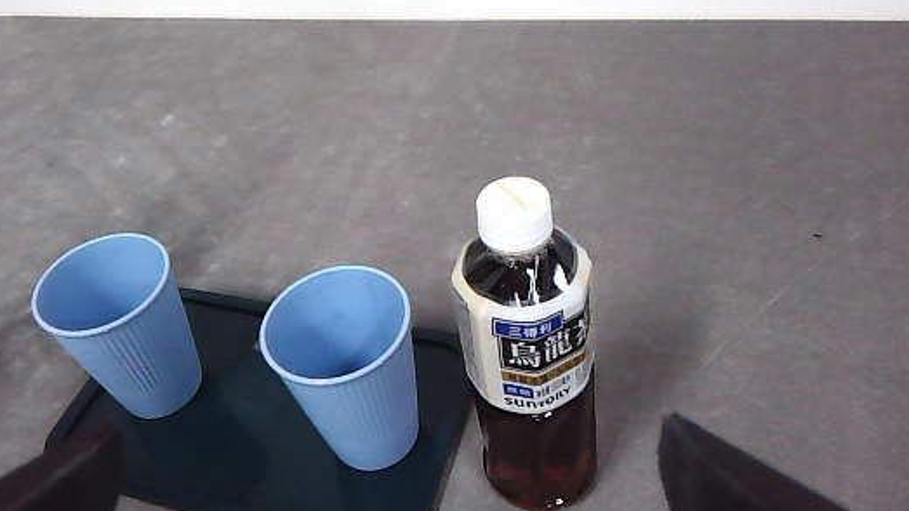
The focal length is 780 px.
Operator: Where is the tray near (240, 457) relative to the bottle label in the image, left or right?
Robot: left
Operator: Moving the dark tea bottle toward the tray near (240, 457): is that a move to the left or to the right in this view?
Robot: left
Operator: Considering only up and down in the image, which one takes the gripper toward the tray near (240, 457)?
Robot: down
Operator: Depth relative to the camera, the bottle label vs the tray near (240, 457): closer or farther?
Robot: closer
